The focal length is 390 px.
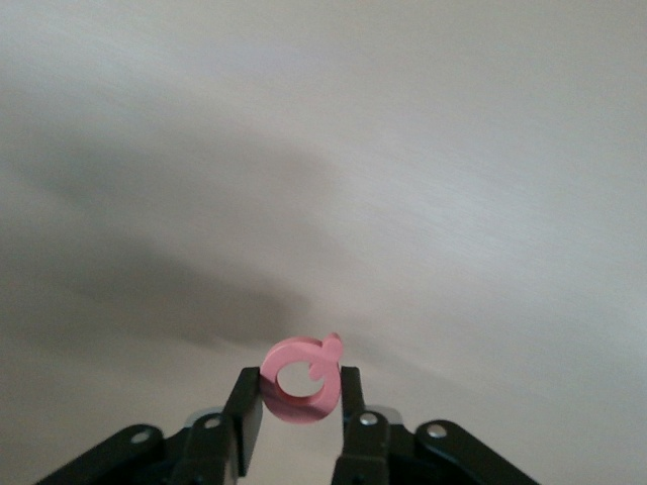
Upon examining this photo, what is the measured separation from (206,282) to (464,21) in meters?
0.18

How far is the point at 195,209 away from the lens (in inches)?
7.58

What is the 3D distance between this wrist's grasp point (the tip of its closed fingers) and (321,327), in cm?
4.5

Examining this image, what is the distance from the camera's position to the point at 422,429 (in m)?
0.11

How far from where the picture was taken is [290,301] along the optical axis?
0.20 m

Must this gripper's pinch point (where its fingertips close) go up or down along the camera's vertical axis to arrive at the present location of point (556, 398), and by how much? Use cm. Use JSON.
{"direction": "down", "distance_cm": 2.7}

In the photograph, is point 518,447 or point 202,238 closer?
point 202,238

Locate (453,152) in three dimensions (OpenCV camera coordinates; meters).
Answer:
(0.063, -0.045, 0.192)

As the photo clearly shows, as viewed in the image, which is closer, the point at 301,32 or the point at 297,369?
the point at 301,32

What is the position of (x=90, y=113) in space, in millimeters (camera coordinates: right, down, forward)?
(-111, -62, 183)

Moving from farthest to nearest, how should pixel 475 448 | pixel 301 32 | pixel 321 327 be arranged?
pixel 321 327 → pixel 301 32 → pixel 475 448

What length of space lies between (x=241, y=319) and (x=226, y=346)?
0.054 feet

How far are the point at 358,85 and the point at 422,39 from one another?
0.04 metres

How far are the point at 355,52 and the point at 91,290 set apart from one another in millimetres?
176

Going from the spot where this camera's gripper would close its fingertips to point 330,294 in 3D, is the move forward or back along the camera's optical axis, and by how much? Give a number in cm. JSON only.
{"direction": "forward", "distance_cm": 3.9}

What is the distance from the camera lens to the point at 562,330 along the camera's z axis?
0.691ft

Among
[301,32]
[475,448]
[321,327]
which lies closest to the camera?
[475,448]

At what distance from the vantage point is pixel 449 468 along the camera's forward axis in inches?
3.77

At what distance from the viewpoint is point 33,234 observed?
7.57 inches

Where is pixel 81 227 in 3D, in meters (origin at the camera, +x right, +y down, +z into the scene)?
(-0.121, -0.008, 0.192)

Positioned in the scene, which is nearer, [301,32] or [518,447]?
[301,32]

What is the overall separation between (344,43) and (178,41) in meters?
0.08

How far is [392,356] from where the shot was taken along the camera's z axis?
20.9 cm

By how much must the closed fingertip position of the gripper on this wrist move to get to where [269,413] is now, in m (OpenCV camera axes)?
(-0.020, 0.033, 0.049)

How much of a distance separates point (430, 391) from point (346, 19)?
19.4 cm

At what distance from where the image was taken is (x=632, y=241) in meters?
0.20

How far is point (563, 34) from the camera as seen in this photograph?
0.18 meters
